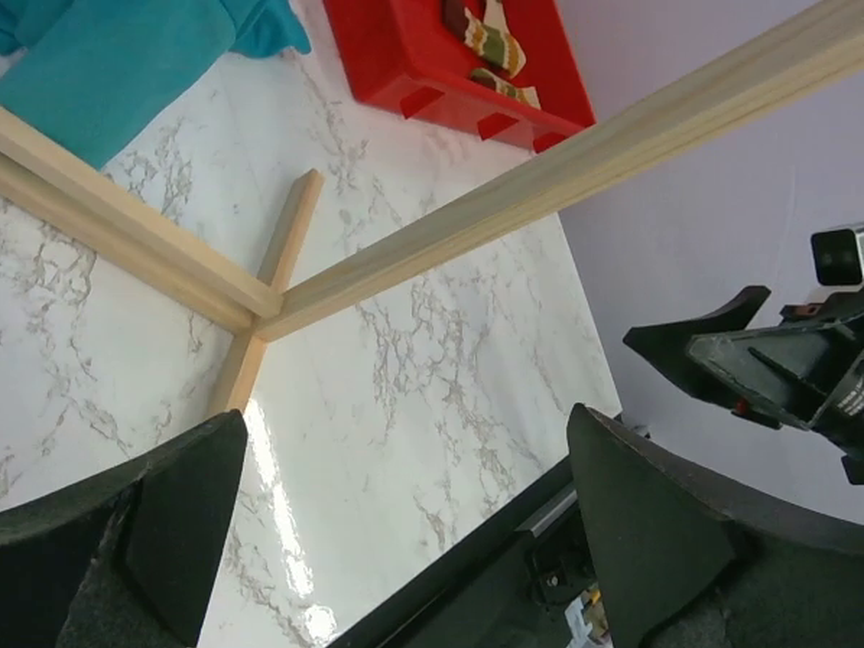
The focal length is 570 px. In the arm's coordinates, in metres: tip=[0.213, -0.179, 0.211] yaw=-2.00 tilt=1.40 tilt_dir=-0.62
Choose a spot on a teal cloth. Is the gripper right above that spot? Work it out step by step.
Teal cloth: pixel (104, 64)
Where the gripper would land: (109, 508)
Error right in the image: about -0.075 m
Error up in the image: about 0.150 m
Image right, in the arm's axes = (cos(yaw), sin(yaw)) = (cos(-2.00), sin(-2.00)) = (-0.416, -0.909)
Image up, in the arm's axes = (-sin(yaw), cos(yaw)) = (0.909, -0.416)
Move = error right * image right + error up * image up = -0.075 * (-0.416, -0.909) + 0.150 * (0.909, -0.416) = (0.168, 0.006) m
New position = tip + move = (0.213, -0.179) + (0.168, 0.006) = (0.381, -0.173) m
Length of the move = sqrt(0.168^2 + 0.006^2) = 0.168 m
Lined up (within 0.02 m)? 0.168 >= 0.02, so no
